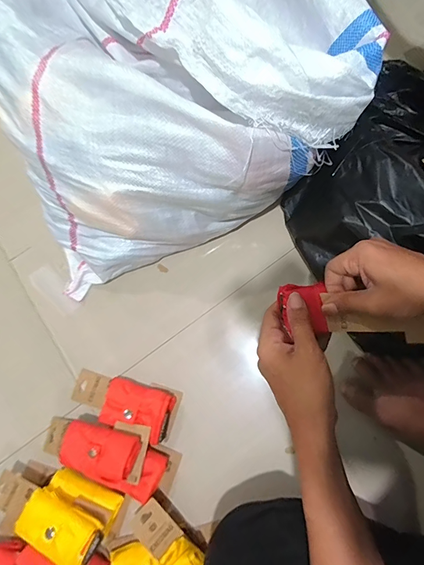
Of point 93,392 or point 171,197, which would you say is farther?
point 93,392

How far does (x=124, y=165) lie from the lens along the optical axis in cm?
42.4

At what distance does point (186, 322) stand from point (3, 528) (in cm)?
36.4

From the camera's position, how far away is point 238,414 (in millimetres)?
562

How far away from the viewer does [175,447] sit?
0.56m

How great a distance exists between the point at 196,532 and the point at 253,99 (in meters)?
0.56

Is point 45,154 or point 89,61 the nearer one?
point 89,61

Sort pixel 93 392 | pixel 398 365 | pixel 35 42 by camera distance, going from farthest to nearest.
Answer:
pixel 93 392, pixel 398 365, pixel 35 42

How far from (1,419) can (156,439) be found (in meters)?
0.24

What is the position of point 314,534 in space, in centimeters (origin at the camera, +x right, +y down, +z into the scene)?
(9.1, 21.6, 32.9)

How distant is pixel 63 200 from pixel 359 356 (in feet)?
1.55

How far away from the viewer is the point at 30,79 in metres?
0.42

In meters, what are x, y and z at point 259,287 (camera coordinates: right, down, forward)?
(0.076, 0.005, 0.560)

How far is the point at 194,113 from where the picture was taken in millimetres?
369

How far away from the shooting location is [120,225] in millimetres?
491

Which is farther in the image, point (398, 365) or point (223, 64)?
point (398, 365)

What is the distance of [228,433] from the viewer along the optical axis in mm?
559

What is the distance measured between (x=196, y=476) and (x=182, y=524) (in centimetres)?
5.6

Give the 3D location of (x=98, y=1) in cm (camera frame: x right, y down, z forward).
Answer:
(-13.7, -34.2, 41.0)

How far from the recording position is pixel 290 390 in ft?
1.17

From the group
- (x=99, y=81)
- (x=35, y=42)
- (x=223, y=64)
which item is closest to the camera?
(x=223, y=64)

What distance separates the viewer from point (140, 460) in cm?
52.6

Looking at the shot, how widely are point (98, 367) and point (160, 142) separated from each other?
0.36 metres
